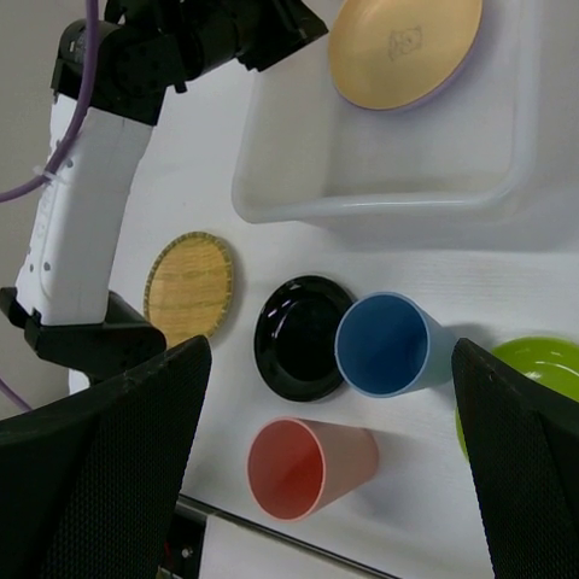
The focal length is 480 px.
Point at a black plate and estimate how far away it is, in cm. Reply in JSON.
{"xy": [298, 320], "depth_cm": 57.9}
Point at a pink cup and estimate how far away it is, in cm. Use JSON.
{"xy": [304, 463], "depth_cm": 47.5}
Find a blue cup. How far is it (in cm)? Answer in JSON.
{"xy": [392, 350], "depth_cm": 47.0}
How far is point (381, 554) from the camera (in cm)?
47.9
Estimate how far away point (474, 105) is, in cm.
53.0
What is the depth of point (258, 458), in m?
0.438
